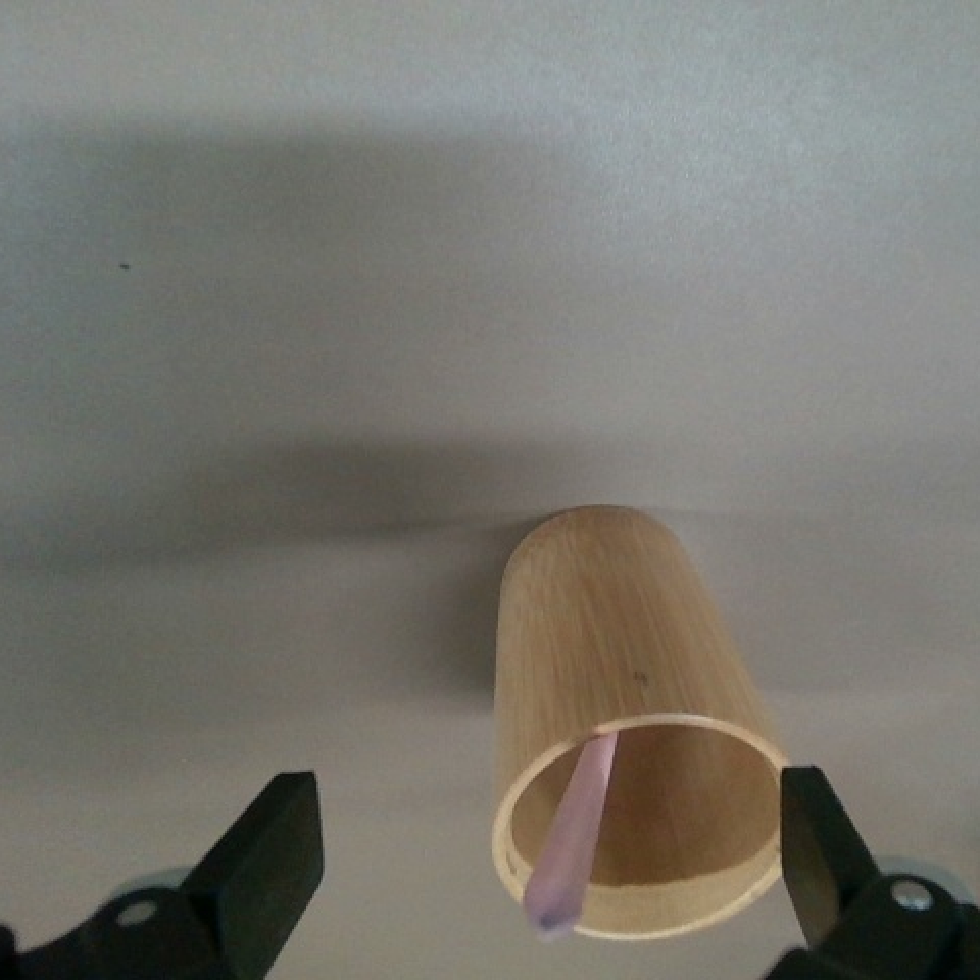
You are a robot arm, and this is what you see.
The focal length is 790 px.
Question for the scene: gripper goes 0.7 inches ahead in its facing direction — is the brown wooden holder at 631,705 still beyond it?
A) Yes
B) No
A)

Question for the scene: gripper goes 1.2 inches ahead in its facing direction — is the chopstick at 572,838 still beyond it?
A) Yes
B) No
B)

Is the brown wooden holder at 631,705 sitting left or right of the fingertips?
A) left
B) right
B)

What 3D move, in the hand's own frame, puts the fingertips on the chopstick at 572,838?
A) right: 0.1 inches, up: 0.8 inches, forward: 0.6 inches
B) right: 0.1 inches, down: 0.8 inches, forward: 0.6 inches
B)

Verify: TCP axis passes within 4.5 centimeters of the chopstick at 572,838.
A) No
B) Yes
B)

